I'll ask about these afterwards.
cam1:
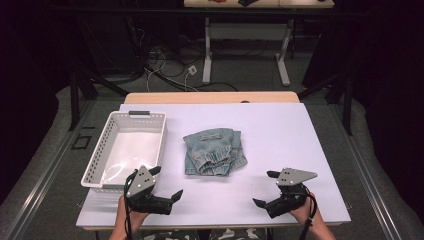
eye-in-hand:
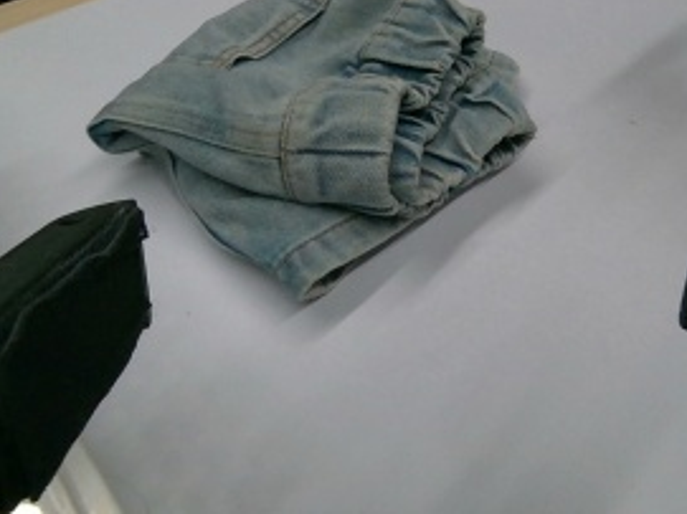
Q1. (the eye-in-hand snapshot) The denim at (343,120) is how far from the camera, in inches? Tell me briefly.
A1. The distance between the lens and the denim at (343,120) is 8.6in.

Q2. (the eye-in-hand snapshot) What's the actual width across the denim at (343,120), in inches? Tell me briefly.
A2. Measured across, the denim at (343,120) comes to 6.3in.

